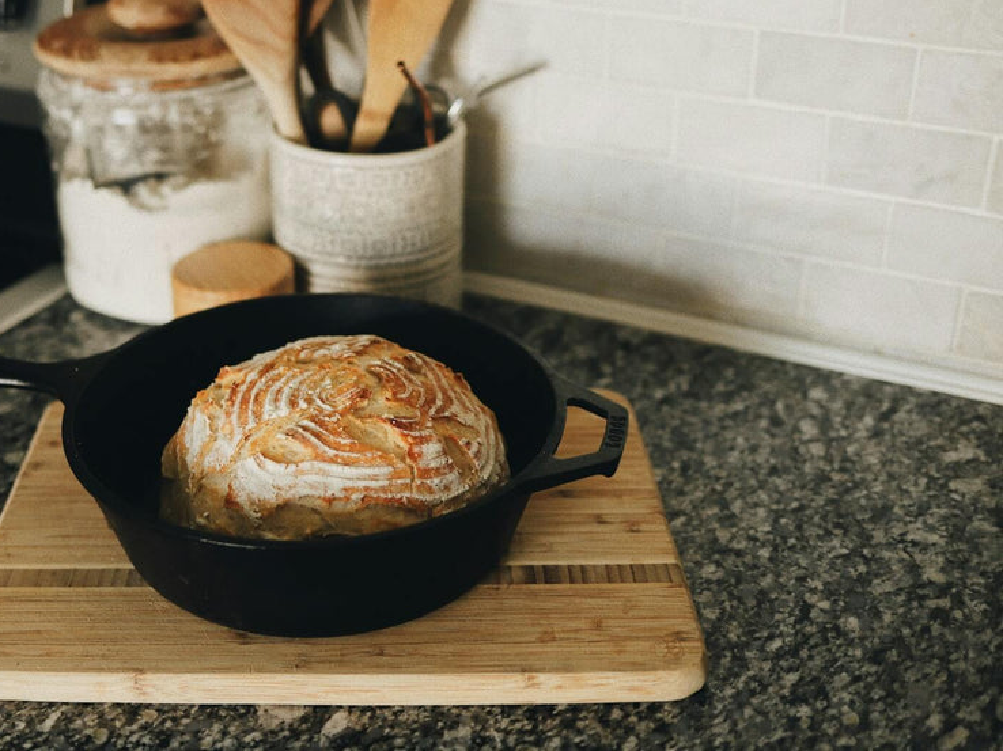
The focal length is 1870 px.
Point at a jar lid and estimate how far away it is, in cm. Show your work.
Position in the image: (139, 41)
Endpoints: (33, 44), (224, 44)
Span in the image = 224 - 33 = 191 px
Actual span: about 13.1 cm
Depth = focal length * actual span / span in the image = 1870 * 13.1 / 191 = 128.3 cm
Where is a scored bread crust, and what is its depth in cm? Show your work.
Position in the image: (330, 444)
Endpoints: (163, 461), (495, 424)
Span in the image = sqrt((495 - 163)^2 + (461 - 424)^2) = 334 px
Actual span: about 18.3 cm
Depth = focal length * actual span / span in the image = 1870 * 18.3 / 334 = 102.5 cm
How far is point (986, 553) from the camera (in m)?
1.074
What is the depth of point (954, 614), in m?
1.032
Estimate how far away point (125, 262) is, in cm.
131.5
